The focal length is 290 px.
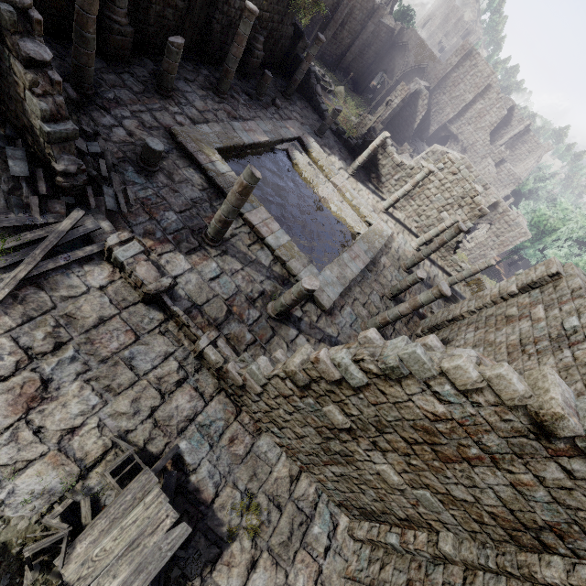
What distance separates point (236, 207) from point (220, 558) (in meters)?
8.84

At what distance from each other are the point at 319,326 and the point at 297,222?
18.8 ft

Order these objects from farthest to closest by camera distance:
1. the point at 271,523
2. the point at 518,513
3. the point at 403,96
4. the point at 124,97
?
the point at 403,96 > the point at 124,97 > the point at 271,523 > the point at 518,513

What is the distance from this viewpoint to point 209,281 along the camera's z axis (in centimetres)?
962

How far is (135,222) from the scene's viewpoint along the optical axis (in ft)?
29.6

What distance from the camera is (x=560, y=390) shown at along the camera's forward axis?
4.02 meters

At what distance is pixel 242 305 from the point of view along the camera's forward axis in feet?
32.7

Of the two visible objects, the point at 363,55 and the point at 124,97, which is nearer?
the point at 124,97

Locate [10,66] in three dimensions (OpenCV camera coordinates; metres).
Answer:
(-6.07, -4.87, 6.30)

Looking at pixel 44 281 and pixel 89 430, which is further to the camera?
pixel 44 281

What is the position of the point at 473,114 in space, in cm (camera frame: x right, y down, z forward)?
(2586, -2547, 4191)

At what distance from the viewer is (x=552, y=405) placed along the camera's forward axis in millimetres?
3793

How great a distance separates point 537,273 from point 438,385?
34.6 ft

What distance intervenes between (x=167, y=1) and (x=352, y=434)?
1776cm

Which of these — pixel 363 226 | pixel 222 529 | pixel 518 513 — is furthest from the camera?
pixel 363 226

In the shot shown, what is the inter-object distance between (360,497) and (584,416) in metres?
5.54

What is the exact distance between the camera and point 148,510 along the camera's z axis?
549 cm

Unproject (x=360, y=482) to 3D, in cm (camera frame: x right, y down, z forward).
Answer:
(165, 465, 720)

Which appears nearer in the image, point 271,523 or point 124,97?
point 271,523

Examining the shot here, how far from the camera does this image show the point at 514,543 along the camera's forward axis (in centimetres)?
531

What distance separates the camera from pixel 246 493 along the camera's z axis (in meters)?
7.36

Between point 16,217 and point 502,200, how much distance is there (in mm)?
35727

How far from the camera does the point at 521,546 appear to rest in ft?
17.2
